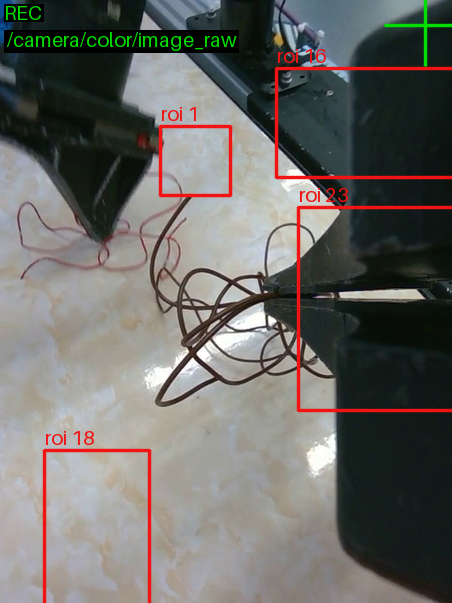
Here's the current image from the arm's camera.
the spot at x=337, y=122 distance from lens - 39 centimetres
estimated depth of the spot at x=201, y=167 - 36 centimetres
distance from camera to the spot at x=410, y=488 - 3 centimetres
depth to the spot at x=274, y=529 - 21 centimetres
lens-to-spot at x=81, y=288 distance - 28 centimetres
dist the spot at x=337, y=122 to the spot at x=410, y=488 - 42 centimetres
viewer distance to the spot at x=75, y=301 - 28 centimetres
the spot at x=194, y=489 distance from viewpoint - 22 centimetres
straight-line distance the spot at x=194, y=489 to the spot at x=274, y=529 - 5 centimetres
